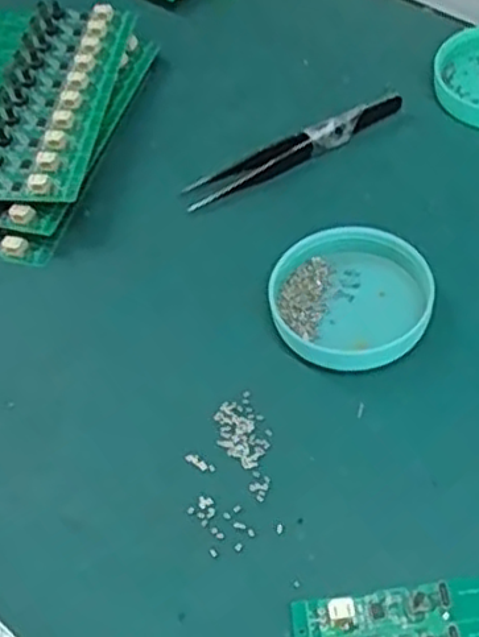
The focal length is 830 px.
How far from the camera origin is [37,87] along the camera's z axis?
42.2 cm

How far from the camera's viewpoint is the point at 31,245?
1.254 ft

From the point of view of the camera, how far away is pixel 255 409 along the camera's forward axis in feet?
1.04

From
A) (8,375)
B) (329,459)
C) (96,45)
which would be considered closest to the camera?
(329,459)

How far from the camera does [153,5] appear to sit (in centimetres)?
48.6

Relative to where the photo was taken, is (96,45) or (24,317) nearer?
(24,317)

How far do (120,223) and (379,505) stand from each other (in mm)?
184

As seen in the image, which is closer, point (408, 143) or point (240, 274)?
point (240, 274)

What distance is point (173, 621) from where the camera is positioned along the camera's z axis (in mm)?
272

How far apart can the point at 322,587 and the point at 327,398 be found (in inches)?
2.94

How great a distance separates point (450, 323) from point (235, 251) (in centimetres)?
9.8

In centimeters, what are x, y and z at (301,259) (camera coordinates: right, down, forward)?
(2.6, -2.5, 34.9)

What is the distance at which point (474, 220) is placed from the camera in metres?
0.36

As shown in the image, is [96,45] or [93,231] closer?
[93,231]

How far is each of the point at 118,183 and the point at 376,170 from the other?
0.12 m

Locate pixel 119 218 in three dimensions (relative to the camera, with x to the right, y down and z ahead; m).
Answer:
(-0.055, -0.046, 0.395)

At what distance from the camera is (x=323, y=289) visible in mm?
349

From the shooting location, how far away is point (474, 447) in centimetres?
29.8

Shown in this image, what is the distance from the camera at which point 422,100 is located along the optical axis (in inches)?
16.64

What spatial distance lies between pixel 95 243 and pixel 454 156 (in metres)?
0.17

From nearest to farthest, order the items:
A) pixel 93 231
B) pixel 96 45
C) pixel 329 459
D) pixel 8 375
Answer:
pixel 329 459, pixel 8 375, pixel 93 231, pixel 96 45

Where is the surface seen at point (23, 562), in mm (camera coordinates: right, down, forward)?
(-75, 85, 293)

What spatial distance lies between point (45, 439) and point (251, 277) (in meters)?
0.10
